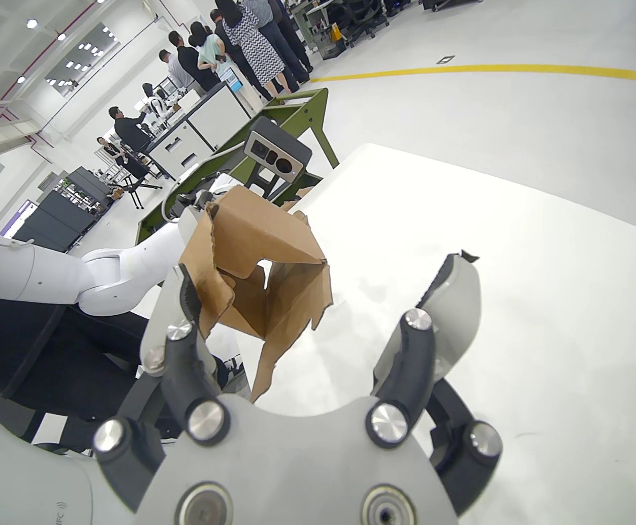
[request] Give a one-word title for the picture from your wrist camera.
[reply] Workshop
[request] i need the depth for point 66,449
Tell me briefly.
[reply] Maybe 0.69 meters.
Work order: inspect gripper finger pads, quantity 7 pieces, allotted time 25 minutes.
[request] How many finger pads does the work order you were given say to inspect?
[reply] 7 pieces
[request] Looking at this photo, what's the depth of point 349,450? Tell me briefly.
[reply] 0.05 meters from the camera.
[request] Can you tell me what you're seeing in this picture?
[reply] An open gripper is over a white table with a torn brown cardboard box on it, while people stand and sit around workstations in a bright room behind.
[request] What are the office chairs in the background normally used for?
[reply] Sitting on
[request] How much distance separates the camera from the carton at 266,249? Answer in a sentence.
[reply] The depth is 0.15 meters.
